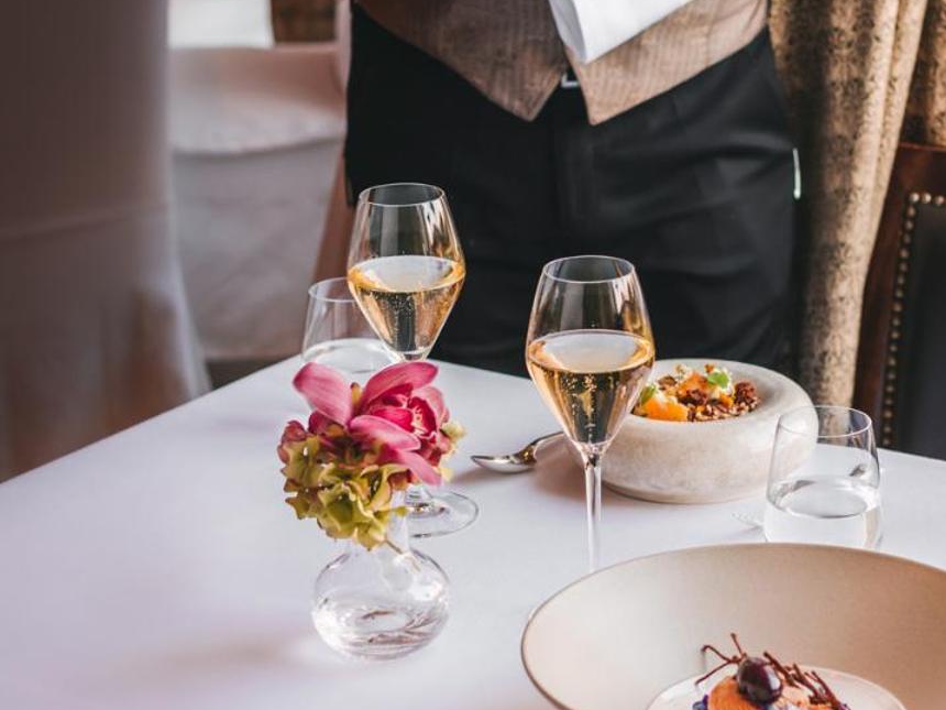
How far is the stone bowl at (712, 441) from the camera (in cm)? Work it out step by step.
Endpoints: (604, 484), (809, 402)
True size ~ 14.7 cm
Size in pixels = sqrt((809 - 604)**2 + (484 - 402)**2) = 221 px
Focal length ~ 1960 px
Depth = focal length * true size / size in pixels = 1960 * 14.7 / 221 = 130.4 cm
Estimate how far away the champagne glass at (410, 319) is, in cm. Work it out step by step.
Endpoints: (399, 184), (419, 536)
True size ~ 24.4 cm
Size in pixels = sqrt((419 - 399)**2 + (536 - 184)**2) = 353 px
Depth = focal length * true size / size in pixels = 1960 * 24.4 / 353 = 135.5 cm
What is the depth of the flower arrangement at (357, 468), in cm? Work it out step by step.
Endpoints: (371, 374), (370, 551)
True size ~ 9.8 cm
Size in pixels = sqrt((371 - 370)**2 + (551 - 374)**2) = 177 px
Depth = focal length * true size / size in pixels = 1960 * 9.8 / 177 = 108.5 cm
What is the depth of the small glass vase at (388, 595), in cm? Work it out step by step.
Endpoints: (318, 634), (438, 565)
True size ~ 7.9 cm
Size in pixels = sqrt((438 - 318)**2 + (634 - 565)**2) = 138 px
Depth = focal length * true size / size in pixels = 1960 * 7.9 / 138 = 112.2 cm
